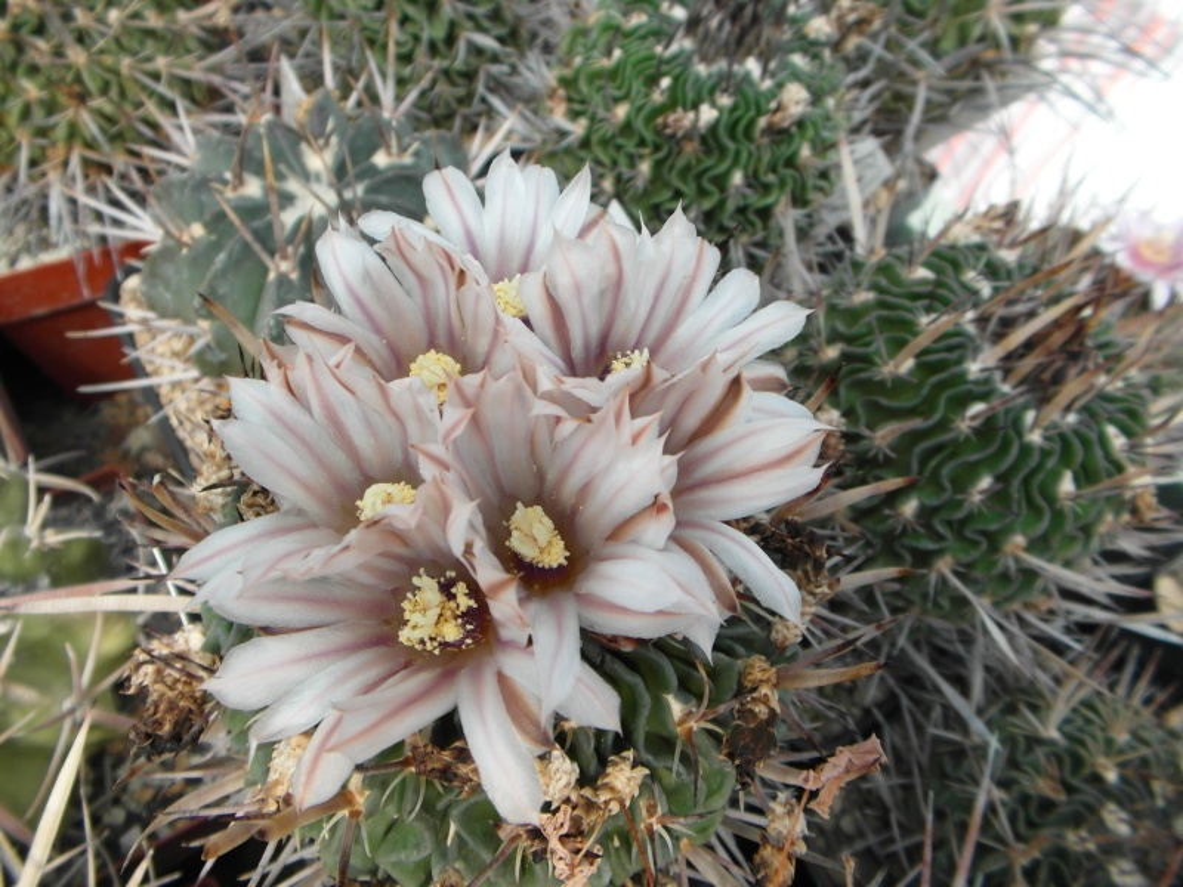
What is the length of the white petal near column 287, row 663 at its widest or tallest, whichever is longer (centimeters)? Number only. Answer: 2.3
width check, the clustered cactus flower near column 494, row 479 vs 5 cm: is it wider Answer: Yep.
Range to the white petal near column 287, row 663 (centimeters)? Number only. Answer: 15.5
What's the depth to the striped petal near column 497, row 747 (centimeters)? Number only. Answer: 14.8
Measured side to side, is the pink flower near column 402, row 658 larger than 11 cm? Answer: Nope.
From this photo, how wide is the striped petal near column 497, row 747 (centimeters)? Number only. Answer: 0.6
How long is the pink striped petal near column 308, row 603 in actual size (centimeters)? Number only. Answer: 2.3
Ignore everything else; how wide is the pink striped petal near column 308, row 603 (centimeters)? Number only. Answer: 0.6
